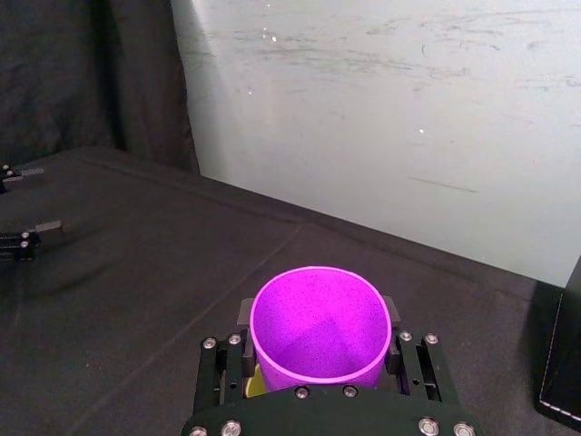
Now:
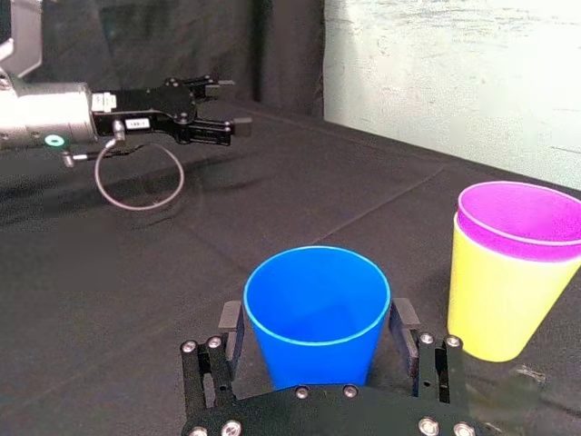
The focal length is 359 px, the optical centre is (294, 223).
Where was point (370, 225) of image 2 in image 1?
[216, 325]
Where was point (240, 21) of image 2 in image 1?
[82, 62]
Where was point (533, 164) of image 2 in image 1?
[396, 193]
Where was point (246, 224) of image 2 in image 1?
[70, 348]
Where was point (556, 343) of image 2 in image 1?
out of view
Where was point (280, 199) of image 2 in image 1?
[118, 299]
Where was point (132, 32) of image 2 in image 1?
out of view
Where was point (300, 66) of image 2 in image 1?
[162, 106]
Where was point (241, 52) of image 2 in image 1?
[91, 95]
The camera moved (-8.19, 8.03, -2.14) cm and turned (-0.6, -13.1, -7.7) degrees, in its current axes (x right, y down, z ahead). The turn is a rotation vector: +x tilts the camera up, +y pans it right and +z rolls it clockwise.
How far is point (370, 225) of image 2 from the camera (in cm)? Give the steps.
Match in image 1: (216, 325)
Lens distortion: small
With the camera's turn undone = (216, 325) rotated by (0.6, 13.1, 7.7) degrees = (287, 313)
Disparity in y = 313 − 225 = 88 px
Pixels from centre = 313 − 223 = 90 px
Depth = (focal length × move down − pixels from centre × move ahead) ÷ disparity = (359 × 8.03 − 90 × (-2.14)) ÷ 88 = (2882.77 − (-192.6)) ÷ 88 = 3075.37 ÷ 88 = 34.9 cm
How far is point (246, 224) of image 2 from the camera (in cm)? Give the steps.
Match in image 1: (70, 348)
Lens distortion: small
With the camera's turn undone = (70, 348) rotated by (0.6, 13.1, 7.7) degrees = (159, 308)
Disparity in x = 159 − 246 = -87 px
Pixels from centre = 159 − 294 = -135 px
Depth = (focal length × move right − pixels from centre × move ahead) ÷ disparity = (359 × (-8.19) − (-135) × (-2.14)) ÷ (-87) = (-2940.21 − 288.9) ÷ (-87) = -3229.11 ÷ (-87) = 37.1 cm
